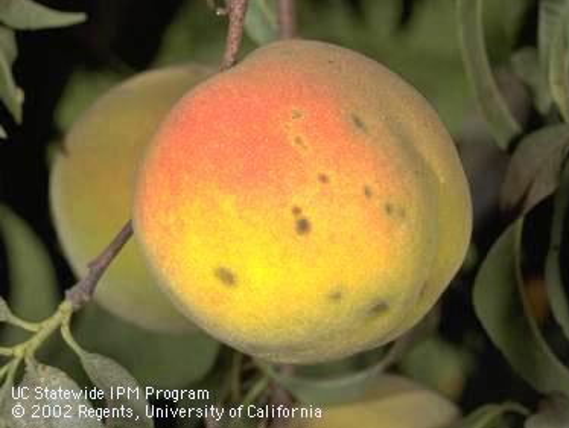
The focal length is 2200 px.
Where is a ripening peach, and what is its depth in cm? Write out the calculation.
Location: (305, 204)
Opposite edges: (137, 189), (469, 220)
Span in pixels = √((469 - 137)² + (220 - 189)²) = 333 px
Real span ≈ 6.6 cm
Distance from the camera = focal length · real span / span in pixels = 2200 · 6.6 / 333 = 43.6 cm
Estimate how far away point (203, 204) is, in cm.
43.0
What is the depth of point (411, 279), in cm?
43.8
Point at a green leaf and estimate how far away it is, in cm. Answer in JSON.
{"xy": [554, 261], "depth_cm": 53.7}
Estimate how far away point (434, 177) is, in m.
0.447
